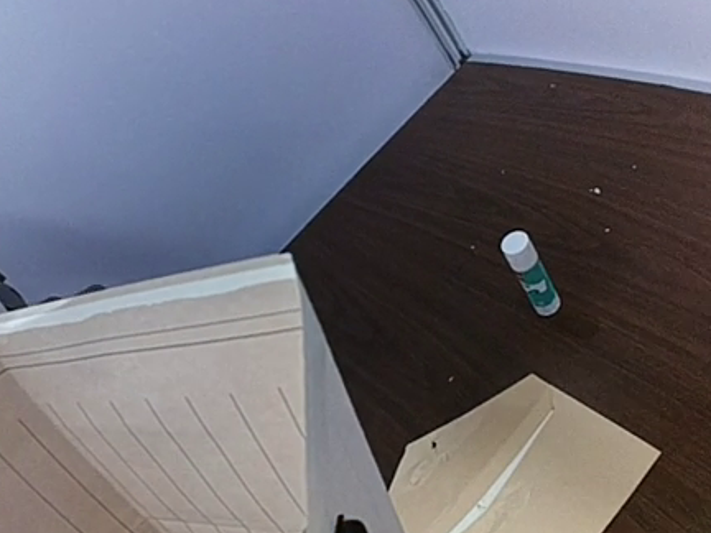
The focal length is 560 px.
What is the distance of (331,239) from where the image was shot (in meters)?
0.727

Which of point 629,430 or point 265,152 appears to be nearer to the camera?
point 629,430

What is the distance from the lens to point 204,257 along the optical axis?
773 millimetres

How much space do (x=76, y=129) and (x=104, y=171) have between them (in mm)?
68

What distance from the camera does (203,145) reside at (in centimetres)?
72.1

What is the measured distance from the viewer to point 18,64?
55.7 cm

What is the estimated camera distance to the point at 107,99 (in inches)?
24.92

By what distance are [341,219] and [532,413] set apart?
404 mm

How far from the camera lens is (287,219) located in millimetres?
825

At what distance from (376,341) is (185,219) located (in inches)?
13.26

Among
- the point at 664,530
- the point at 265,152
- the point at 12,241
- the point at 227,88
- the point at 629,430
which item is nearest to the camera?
the point at 664,530

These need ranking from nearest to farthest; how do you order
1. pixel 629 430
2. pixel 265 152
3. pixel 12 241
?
pixel 629 430 < pixel 12 241 < pixel 265 152

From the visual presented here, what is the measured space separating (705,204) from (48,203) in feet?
2.405

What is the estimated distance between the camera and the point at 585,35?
632 millimetres

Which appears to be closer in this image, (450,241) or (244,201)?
(450,241)

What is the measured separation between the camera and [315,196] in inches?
32.93

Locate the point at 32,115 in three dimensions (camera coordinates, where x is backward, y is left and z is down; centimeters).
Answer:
(-58.7, 39.5, -18.3)

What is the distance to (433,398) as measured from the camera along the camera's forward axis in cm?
48.4

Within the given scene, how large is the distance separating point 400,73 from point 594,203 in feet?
1.457

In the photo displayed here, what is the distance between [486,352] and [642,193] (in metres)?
0.216

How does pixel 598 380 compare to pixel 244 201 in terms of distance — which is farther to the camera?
pixel 244 201

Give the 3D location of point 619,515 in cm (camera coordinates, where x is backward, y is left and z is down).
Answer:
(-33.0, -18.3, 17.2)

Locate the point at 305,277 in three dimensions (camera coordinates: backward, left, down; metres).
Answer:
(-0.706, 0.063, 0.014)
